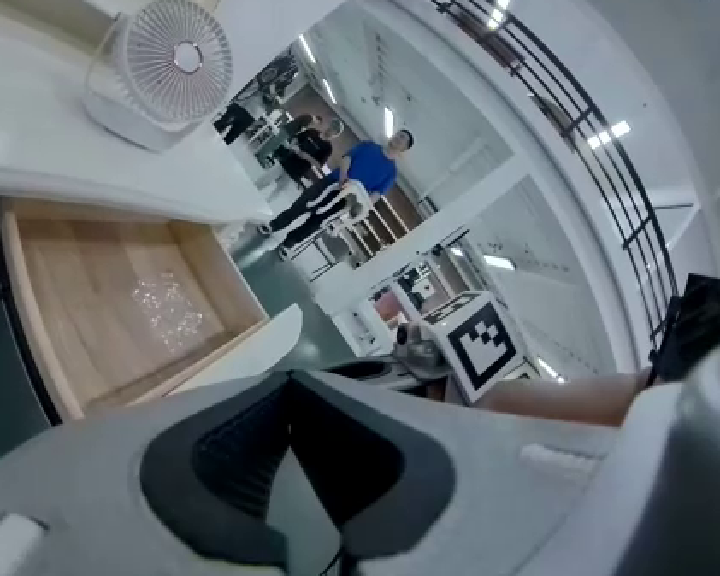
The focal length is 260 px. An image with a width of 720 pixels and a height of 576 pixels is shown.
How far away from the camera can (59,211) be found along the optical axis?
0.171 m

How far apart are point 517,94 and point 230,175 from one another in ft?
10.056

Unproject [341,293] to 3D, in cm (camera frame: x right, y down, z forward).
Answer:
(-18.1, 5.3, 256.0)

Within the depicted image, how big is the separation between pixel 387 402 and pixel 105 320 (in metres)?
0.327

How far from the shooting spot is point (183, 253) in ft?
1.277

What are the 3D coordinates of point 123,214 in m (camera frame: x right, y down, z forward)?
(-0.350, -0.102, 0.274)

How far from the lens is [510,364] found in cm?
21.0

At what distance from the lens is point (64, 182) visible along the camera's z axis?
110 millimetres

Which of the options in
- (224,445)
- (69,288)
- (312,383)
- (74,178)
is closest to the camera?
(224,445)

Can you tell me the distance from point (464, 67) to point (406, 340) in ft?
10.662

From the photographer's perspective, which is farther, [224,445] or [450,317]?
[450,317]

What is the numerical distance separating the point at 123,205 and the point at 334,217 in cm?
235.6

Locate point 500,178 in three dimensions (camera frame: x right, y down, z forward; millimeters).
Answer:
(1357, -969, 2253)

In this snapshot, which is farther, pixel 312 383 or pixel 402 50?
pixel 402 50

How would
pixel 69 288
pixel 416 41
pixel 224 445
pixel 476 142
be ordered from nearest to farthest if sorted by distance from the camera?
pixel 224 445, pixel 69 288, pixel 416 41, pixel 476 142

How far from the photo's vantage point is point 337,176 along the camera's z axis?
2.285 metres

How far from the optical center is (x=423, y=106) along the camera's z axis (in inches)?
134.02

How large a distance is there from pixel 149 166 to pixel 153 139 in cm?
4.2

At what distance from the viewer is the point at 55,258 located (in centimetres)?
16.9

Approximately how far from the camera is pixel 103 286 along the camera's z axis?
8.86 inches

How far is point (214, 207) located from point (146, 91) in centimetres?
18.6

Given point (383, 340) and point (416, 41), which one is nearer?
point (416, 41)

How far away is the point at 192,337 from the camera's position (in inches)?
13.15
